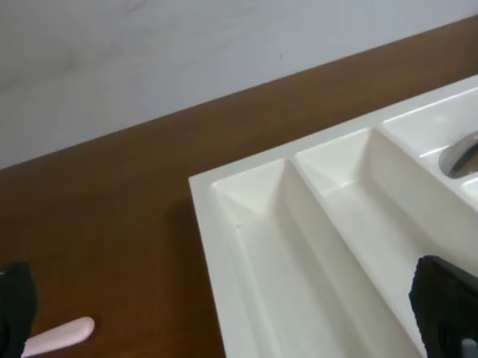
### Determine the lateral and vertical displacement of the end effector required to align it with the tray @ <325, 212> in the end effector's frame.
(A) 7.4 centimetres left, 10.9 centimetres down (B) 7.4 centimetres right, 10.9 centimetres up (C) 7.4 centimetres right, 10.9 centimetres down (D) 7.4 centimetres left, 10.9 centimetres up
C

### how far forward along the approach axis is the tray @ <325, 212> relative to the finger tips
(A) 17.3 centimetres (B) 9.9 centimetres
A

